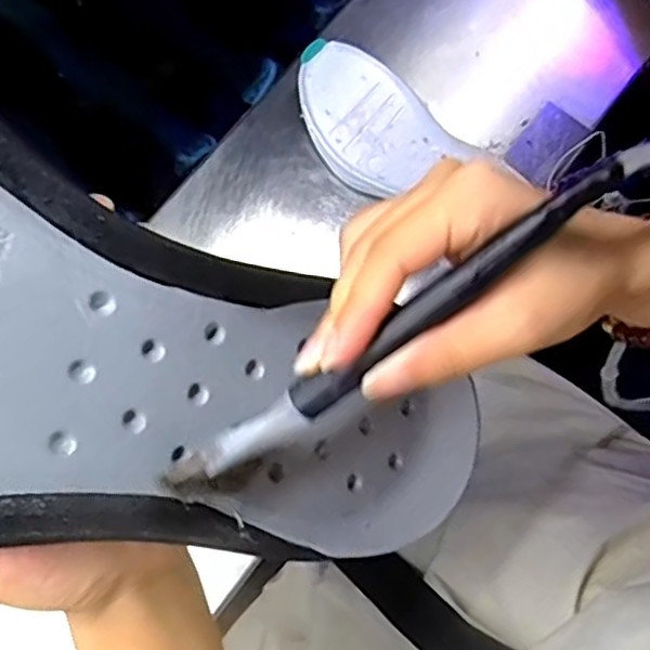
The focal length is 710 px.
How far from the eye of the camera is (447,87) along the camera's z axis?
0.591m

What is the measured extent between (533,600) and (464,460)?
0.363 feet

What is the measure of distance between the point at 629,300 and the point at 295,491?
146 mm

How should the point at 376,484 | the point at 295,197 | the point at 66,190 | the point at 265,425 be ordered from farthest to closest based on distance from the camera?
1. the point at 295,197
2. the point at 376,484
3. the point at 265,425
4. the point at 66,190

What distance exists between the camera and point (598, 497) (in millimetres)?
411

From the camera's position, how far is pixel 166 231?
1.871ft

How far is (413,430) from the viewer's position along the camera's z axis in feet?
1.095

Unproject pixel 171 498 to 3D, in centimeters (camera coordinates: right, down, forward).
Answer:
(-5.3, 6.1, 25.2)

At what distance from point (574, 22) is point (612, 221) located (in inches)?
16.28

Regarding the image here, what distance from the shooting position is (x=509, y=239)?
0.220 meters

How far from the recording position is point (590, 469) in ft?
1.443

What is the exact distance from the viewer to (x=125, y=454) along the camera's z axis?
243 mm

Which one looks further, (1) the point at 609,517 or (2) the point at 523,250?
(1) the point at 609,517

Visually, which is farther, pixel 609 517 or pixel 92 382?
pixel 609 517

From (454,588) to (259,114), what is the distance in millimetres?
393

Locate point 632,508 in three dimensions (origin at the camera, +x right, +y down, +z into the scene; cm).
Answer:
(17.2, 10.2, 40.0)

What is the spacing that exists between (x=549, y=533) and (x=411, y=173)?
286 mm

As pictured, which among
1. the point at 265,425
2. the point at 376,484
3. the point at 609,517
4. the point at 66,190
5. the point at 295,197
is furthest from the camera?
the point at 295,197

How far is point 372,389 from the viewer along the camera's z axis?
23.3 cm

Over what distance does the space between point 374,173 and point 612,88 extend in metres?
0.221

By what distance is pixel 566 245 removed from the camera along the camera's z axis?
0.229 meters

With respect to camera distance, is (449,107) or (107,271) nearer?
(107,271)

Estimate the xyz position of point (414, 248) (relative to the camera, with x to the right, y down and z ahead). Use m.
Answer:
(0.028, -0.024, 0.220)
